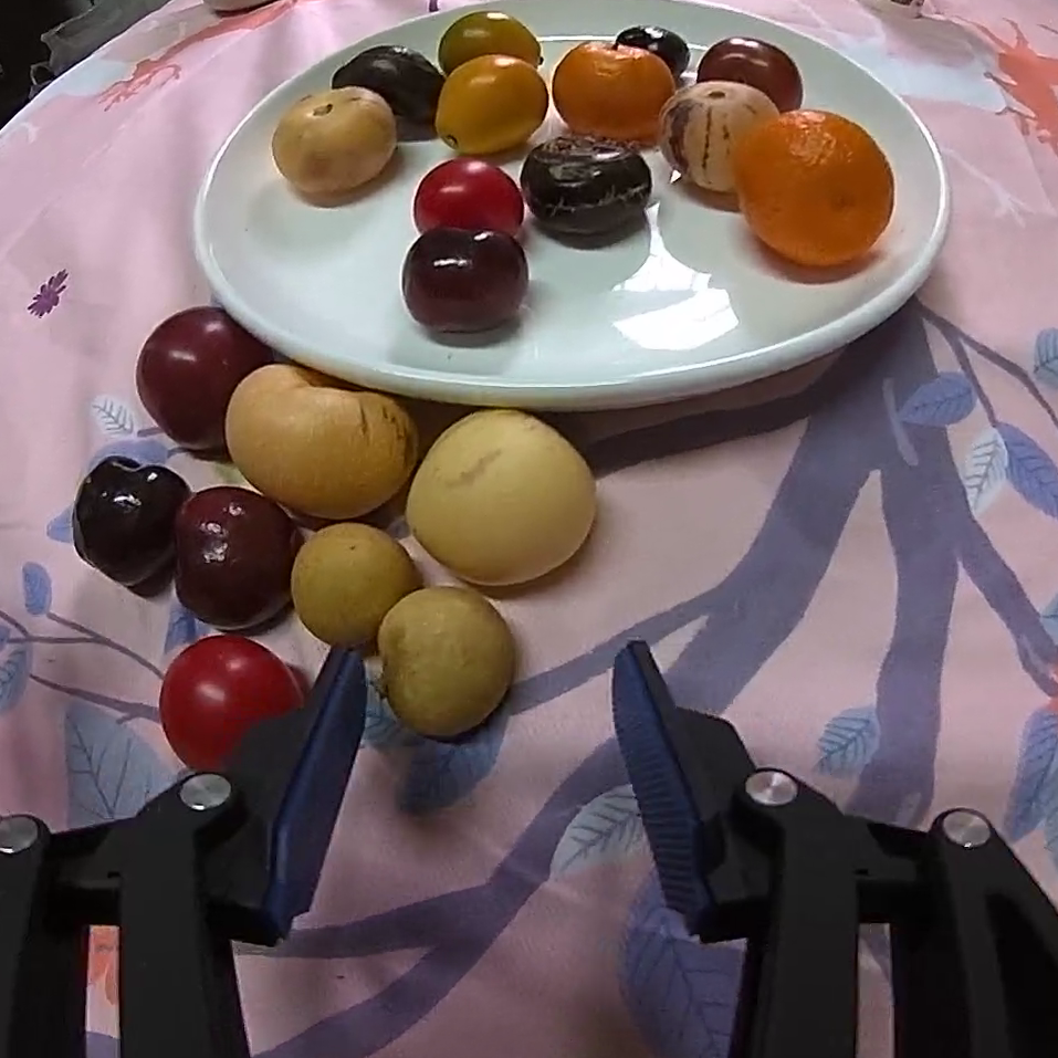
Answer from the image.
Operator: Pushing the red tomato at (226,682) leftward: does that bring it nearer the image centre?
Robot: no
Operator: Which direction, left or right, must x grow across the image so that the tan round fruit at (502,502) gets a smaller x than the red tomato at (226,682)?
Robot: left
